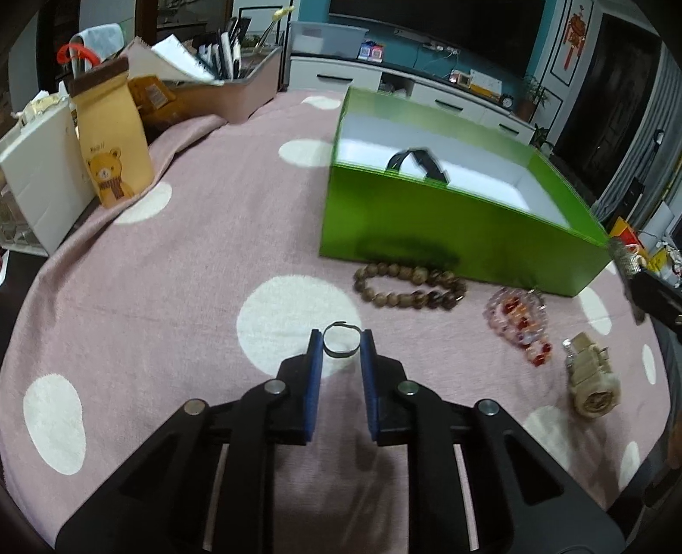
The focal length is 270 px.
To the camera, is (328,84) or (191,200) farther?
(328,84)

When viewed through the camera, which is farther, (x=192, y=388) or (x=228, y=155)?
(x=228, y=155)

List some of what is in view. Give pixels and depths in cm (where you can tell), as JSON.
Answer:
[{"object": "tabletop", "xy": [167, 272], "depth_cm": 15.4}, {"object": "wooden bead bracelet", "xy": [408, 284]}, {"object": "green box", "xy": [460, 238], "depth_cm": 15.7}, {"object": "small metal ring", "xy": [341, 340]}]

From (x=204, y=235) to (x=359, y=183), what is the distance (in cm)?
12.2

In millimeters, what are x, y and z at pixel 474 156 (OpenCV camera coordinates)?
(181, -161, 298)

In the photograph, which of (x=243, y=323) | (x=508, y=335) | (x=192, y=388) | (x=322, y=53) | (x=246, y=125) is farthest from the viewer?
(x=322, y=53)

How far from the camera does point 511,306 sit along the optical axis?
0.583 ft

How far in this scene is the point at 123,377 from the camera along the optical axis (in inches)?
4.17

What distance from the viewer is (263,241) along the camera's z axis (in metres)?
0.184

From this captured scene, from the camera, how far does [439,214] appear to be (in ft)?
0.473

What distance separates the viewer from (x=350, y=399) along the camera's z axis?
0.129 m

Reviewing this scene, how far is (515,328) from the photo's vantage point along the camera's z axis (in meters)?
0.169

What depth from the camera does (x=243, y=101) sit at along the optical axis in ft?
0.943

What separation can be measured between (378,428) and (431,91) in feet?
6.576

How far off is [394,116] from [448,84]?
1.763m

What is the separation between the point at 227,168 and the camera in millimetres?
234

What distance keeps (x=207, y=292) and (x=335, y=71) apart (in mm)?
1777

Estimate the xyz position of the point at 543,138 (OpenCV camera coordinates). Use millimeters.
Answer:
(2028, -1365, 1781)
